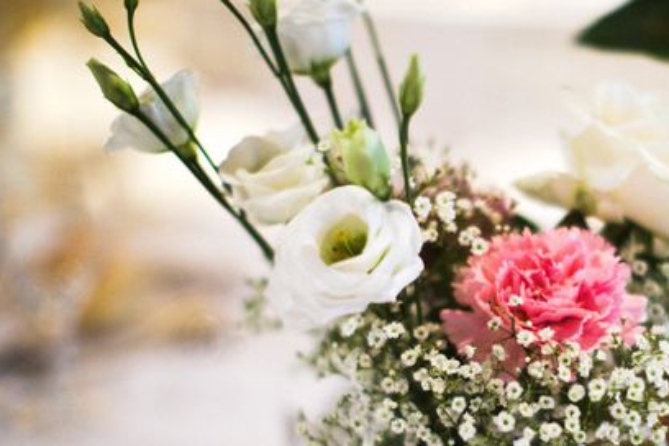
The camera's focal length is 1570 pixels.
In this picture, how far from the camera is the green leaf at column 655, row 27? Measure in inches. I'd say 26.3 in.
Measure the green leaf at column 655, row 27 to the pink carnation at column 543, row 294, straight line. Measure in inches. approx 6.8 in
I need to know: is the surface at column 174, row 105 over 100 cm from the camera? No.
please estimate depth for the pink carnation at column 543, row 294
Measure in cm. It's about 54.8 cm away.
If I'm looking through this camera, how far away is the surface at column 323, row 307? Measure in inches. Estimated at 20.5 in.
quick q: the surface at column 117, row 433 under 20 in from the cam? No.
